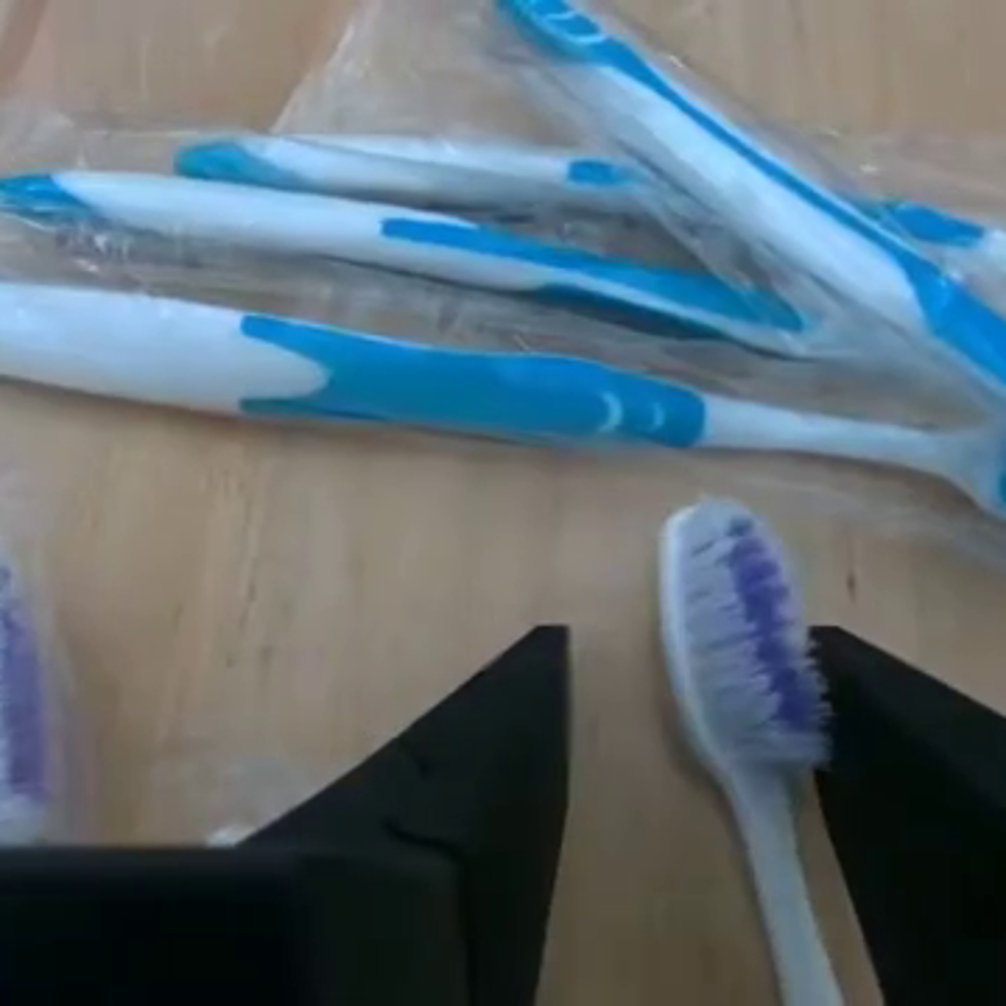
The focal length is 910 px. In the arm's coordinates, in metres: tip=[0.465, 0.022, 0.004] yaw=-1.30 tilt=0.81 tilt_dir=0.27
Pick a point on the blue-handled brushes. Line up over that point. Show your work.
Blue-handled brushes: pixel (540, 292)
Where the gripper would land: (683, 660)
Gap right in the picture: about -0.019 m
Gap up in the picture: about 0.049 m
Picture right, in the arm's axes = (cos(yaw), sin(yaw)) = (cos(-1.30), sin(-1.30)) = (0.267, -0.964)
Picture up, in the arm's axes = (-sin(yaw), cos(yaw)) = (0.964, 0.267)
Move = gap right * picture right + gap up * picture up = -0.019 * (0.267, -0.964) + 0.049 * (0.964, 0.267) = (0.042, 0.031) m
New position = tip + move = (0.465, 0.022) + (0.042, 0.031) = (0.507, 0.053) m
Distance to move = sqrt(0.042^2 + 0.031^2) = 0.052 m
Lined up before moving (within 0.02 m)? 0.052 >= 0.02, so no
